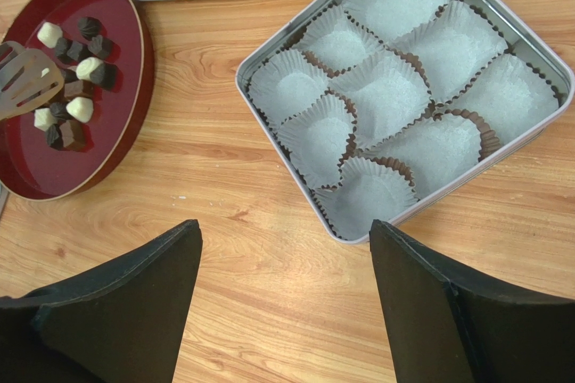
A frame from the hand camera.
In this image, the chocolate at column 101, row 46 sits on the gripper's left.
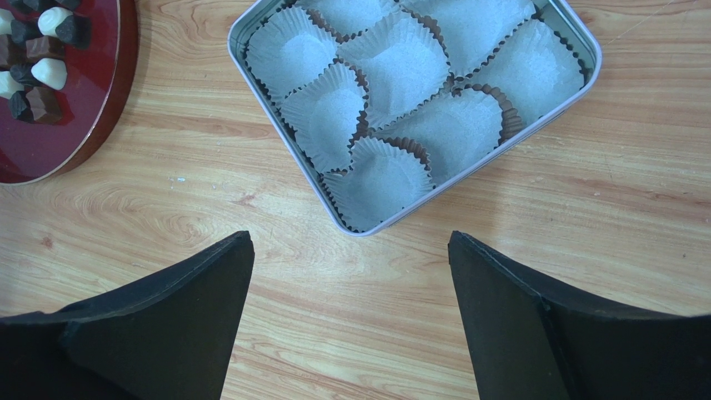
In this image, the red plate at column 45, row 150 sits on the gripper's left.
